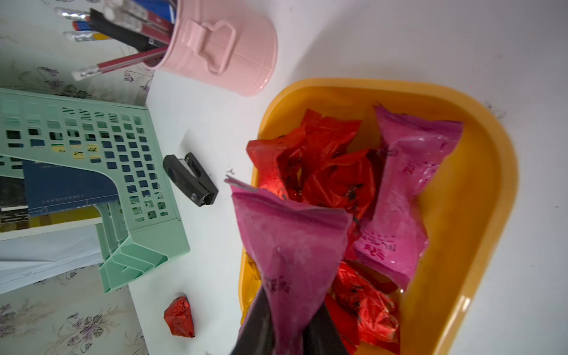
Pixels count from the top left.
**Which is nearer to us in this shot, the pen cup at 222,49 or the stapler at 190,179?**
pen cup

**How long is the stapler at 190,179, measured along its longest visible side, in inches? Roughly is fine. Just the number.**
4

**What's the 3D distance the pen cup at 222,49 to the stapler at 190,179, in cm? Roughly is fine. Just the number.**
20

